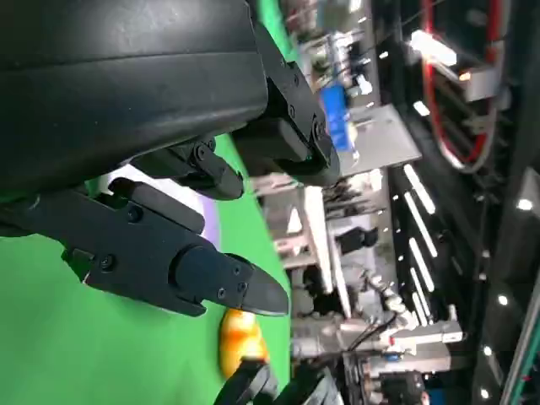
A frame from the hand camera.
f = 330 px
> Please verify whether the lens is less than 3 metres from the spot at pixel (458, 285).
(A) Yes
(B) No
B
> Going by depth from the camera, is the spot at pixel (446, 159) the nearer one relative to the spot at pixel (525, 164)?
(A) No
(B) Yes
A
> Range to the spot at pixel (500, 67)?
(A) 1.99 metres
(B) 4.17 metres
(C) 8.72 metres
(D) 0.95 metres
B
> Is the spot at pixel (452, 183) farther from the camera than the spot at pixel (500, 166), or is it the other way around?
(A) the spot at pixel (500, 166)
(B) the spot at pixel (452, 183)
B
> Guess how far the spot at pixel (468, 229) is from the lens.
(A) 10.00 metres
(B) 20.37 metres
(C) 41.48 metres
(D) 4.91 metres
D
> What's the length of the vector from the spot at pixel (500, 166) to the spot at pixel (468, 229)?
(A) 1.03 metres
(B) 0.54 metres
A
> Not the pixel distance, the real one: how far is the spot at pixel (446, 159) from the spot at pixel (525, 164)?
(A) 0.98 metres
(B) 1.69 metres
B
